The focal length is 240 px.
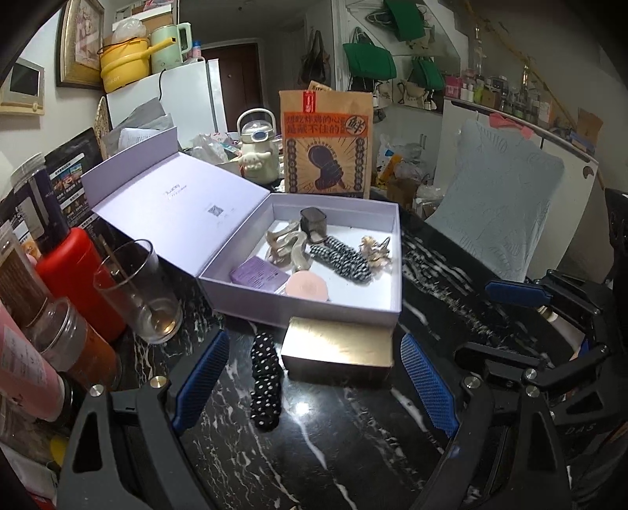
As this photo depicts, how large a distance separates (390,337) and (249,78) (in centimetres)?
411.7

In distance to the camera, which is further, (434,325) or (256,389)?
(434,325)

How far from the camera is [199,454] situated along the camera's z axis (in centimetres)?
15.6

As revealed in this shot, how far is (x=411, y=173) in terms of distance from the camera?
1.76 meters

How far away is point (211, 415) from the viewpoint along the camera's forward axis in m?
0.19

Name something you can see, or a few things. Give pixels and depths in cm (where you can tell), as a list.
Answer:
- open lavender box (395, 270)
- black marble table (353, 450): 16.3 cm
- gold box (338, 346): 20.7 cm
- dotted black hair clip (266, 387): 19.4 cm

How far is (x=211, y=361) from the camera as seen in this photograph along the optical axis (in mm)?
90

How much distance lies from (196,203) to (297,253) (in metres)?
0.17

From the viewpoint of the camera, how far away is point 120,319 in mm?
249

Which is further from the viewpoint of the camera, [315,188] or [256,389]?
[315,188]

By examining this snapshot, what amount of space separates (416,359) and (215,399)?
0.20 m

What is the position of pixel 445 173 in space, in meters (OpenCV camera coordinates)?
(0.990, -0.684, 1.513)

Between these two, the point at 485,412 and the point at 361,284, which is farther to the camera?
the point at 361,284

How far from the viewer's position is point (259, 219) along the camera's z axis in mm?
383

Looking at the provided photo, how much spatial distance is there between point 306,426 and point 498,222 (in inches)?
33.29

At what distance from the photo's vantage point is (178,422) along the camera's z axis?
55mm

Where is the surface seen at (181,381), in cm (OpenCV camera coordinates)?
(-4.8, 4.2, 7.0)

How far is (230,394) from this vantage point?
20.7 cm
